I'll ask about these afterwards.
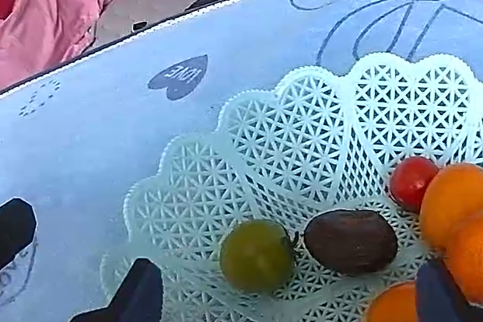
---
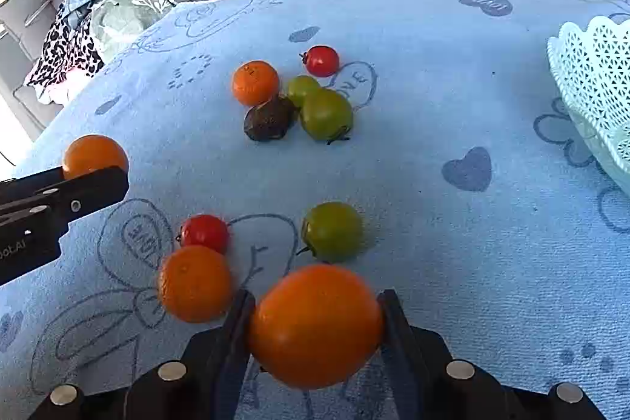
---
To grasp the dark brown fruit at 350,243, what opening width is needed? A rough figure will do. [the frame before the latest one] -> The true width of the dark brown fruit at 350,243 is 4 centimeters.
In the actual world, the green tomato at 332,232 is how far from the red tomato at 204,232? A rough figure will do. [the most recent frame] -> The actual distance between the green tomato at 332,232 and the red tomato at 204,232 is close to 7 centimeters.
